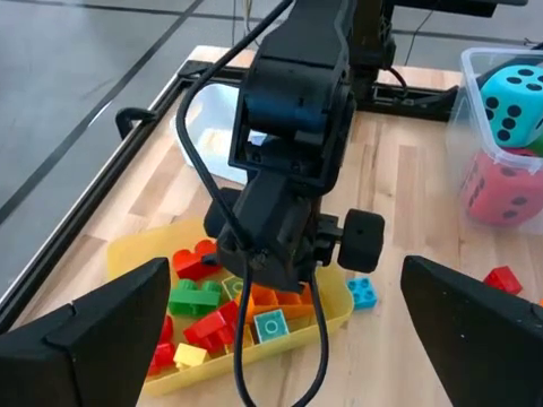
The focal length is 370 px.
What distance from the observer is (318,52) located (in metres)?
0.253

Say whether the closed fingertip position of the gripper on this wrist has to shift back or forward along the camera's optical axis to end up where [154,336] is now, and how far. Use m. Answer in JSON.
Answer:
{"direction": "back", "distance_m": 0.018}

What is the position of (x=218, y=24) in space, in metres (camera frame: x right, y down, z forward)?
(-0.433, -1.467, 2.978)

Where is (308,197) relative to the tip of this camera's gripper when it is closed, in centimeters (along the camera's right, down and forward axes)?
(2.2, -2.5, 16.9)

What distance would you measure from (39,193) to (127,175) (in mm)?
1527

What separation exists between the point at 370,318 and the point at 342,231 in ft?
0.465

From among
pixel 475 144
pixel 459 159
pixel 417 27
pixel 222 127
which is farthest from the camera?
pixel 417 27

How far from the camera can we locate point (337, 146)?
0.264 meters

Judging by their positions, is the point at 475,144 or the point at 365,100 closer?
the point at 475,144

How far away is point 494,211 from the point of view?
508mm

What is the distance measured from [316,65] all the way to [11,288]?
1.550ft

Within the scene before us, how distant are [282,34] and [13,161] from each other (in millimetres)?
2267

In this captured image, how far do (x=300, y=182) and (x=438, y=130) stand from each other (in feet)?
1.678

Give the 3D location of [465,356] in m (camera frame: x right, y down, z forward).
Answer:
(0.043, 0.034, 0.082)

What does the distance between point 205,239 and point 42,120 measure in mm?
2253

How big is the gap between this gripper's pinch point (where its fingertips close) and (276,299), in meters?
0.320

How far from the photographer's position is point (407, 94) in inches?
28.65

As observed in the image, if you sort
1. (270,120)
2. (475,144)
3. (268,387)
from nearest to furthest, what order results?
(270,120) → (268,387) → (475,144)

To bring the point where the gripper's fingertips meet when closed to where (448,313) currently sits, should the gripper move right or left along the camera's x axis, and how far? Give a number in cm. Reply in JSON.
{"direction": "right", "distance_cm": 3.6}

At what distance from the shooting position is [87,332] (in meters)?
0.062

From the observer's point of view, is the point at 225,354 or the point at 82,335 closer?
the point at 82,335

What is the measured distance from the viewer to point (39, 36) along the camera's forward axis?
116.31 inches

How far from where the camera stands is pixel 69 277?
0.491 metres

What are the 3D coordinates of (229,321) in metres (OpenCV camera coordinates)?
(-0.046, 0.129, 0.395)

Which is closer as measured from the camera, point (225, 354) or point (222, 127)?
point (225, 354)

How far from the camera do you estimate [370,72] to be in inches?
26.18

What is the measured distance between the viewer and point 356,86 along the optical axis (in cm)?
68.5
